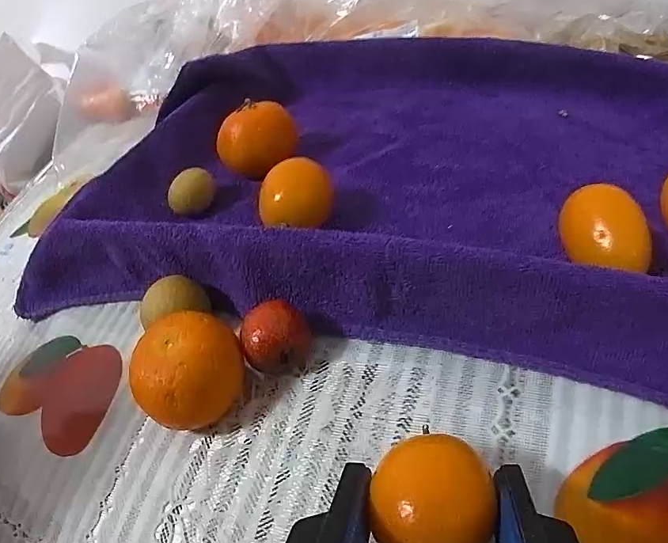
1. How much is the distance from point [28, 334] to point [22, 374] (centimetres)? Number only.
2.9
2. What's the z-distance of point [595, 225] from the camera (centimetres)? Number only.
14.4
3. What is the distance between the camera and point [28, 334] (centimetres)? Number only.
22.1
4. Next, the distance between point [491, 62] and point [308, 7]. Give it in centimetres. Number only.
15.6
5. What's the spatial distance between point [595, 225] and point [330, 51] (centimetres)? Number only.
23.6
6. Depth-wise, how much farther is point [491, 62] than point [250, 411] (centimetres)? Number only.
11.9
7. Give the depth of point [308, 7] relative to the camera. Give it in centimetres. Number only.
34.3
